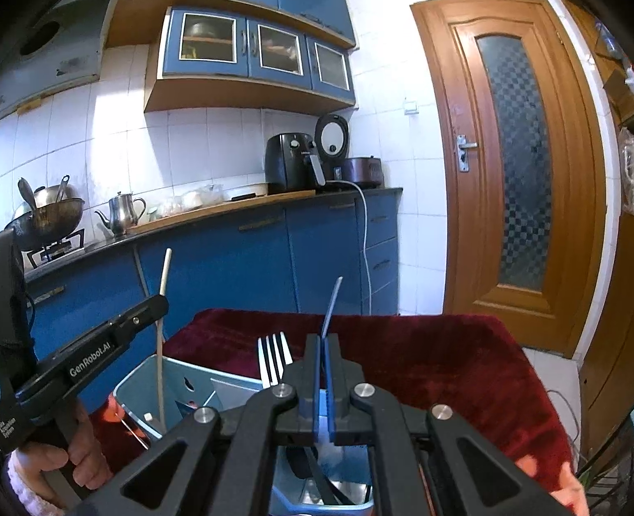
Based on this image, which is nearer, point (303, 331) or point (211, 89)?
point (303, 331)

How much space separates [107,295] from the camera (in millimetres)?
433

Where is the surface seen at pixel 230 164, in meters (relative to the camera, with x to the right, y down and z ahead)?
(-0.426, -0.467, 1.138)

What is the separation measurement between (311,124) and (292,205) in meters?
0.937

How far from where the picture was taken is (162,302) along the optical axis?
0.581ft

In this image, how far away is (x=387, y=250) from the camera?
1.303m

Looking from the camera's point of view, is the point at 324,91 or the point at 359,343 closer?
the point at 359,343

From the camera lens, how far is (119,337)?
0.105 m

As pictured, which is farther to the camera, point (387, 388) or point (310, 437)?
point (387, 388)

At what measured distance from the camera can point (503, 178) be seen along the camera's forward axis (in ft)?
2.882

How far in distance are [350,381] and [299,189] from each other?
3.381ft

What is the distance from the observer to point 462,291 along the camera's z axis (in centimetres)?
115.7

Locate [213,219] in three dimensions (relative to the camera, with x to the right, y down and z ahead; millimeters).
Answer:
(-272, -105, 623)

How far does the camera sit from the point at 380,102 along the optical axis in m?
1.204

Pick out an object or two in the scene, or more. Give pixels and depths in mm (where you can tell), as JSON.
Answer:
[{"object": "long blue cabinets", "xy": [220, 255], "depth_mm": 650}, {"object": "dark red cloth", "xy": [422, 354], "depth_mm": 297}, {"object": "thin metal utensil handle", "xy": [332, 304]}, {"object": "light blue utensil holder", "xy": [142, 383], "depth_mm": 152}]

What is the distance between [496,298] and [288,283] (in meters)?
1.027

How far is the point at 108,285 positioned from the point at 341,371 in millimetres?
601

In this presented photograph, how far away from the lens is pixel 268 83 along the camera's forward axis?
88.7 centimetres
